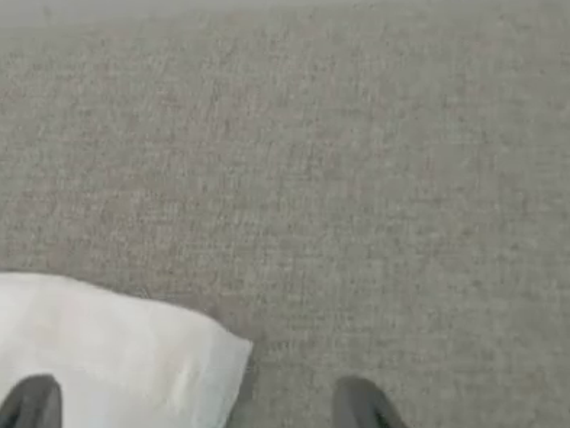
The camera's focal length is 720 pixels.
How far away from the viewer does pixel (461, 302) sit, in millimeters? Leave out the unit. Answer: 161
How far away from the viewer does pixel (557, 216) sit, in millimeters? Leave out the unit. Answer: 174
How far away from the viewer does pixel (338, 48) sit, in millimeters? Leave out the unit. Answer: 220
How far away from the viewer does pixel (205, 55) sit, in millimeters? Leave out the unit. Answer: 226
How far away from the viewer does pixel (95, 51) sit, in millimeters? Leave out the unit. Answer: 234
